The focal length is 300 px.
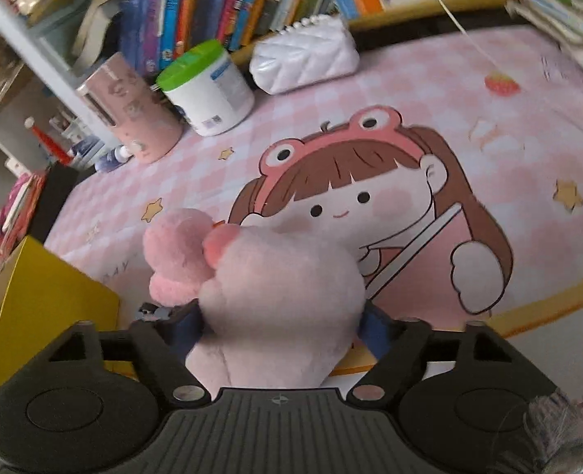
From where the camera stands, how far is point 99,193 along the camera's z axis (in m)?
0.455

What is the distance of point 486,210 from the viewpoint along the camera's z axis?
172 millimetres

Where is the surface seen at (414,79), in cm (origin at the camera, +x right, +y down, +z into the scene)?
(13.1, -16.3, 27.1)

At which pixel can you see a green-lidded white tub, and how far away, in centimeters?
(207, 86), 30.5 centimeters

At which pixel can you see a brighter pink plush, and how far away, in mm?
(178,254), 164 mm

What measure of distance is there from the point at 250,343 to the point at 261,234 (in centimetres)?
4.3

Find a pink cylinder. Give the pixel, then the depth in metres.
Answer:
[133, 111], 0.343 metres

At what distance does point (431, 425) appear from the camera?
47 mm

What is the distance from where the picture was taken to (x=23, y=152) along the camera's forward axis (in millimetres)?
582

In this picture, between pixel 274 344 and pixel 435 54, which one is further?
pixel 435 54

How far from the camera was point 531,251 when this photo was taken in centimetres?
14.5

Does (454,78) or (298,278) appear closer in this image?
(298,278)

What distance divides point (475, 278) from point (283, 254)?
0.390 feet

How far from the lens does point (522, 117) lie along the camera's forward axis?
7.56 inches

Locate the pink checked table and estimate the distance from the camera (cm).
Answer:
(432,82), 25.8 cm

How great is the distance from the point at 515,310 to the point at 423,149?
141 mm

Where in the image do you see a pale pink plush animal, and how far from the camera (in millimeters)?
(284,287), 112 millimeters

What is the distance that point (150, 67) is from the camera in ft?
1.428

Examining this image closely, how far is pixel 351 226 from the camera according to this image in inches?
8.33

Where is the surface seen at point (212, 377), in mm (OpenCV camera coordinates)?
(-32, 58, 115)

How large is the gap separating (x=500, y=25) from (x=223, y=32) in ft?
1.373

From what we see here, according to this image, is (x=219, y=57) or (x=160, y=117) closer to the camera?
(x=219, y=57)
